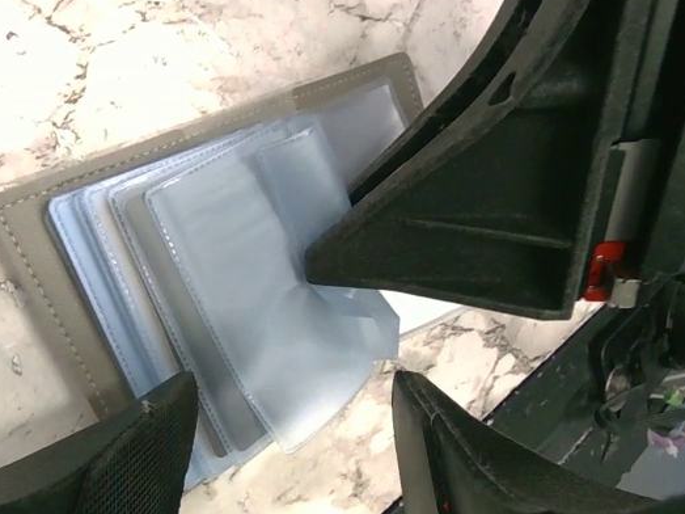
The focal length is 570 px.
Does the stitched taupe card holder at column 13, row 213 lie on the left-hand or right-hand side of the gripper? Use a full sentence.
For alignment with the stitched taupe card holder at column 13, row 213, the direction of travel is left.
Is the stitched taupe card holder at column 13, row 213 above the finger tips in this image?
Yes.
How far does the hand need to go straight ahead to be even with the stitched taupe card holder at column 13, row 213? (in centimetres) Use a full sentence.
The forward offset of the stitched taupe card holder at column 13, row 213 from the gripper's fingertips along the tool axis is 3.3 cm.
